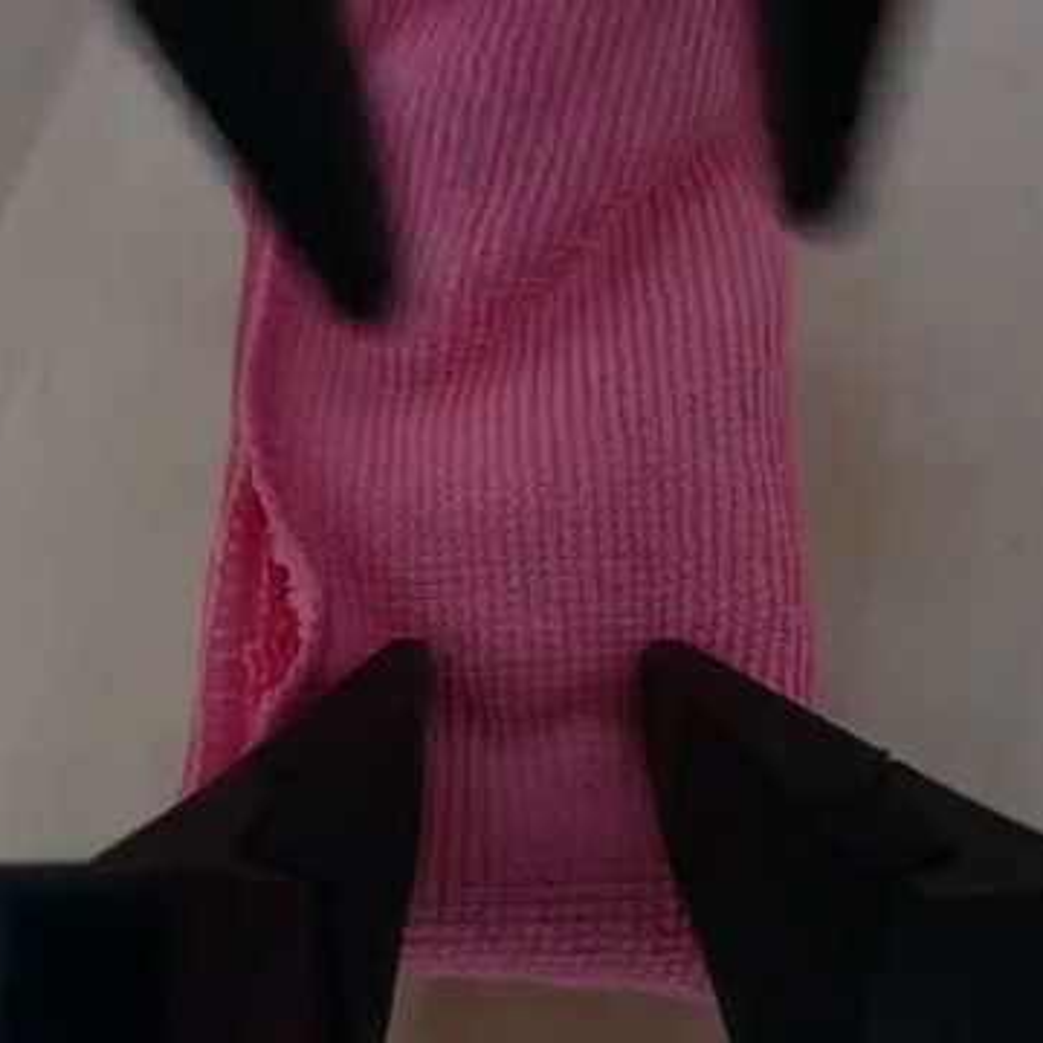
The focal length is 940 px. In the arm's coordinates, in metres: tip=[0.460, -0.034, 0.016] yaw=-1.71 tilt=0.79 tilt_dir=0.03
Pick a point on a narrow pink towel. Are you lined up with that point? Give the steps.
Narrow pink towel: pixel (534, 493)
Where the gripper would land if lowered straight down: (558, 705)
Gap right in the picture ≈ -0.001 m
Gap up in the picture ≈ 0.025 m
Picture right, in the arm's axes = (cos(yaw), sin(yaw)) = (cos(-1.71), sin(-1.71)) = (-0.139, -0.990)
Picture up, in the arm's axes = (-sin(yaw), cos(yaw)) = (0.990, -0.139)
Move = gap right × picture right + gap up × picture up = -0.001 × (-0.139, -0.990) + 0.025 × (0.990, -0.139) = (0.025, -0.002) m
New position = tip + move = (0.460, -0.034) + (0.025, -0.002) = (0.485, -0.036) m
Length of the move = √(0.025² + (-0.002)²) = 0.025 m
Lined up (within 0.02 m)? 0.025 ≥ 0.02, so no
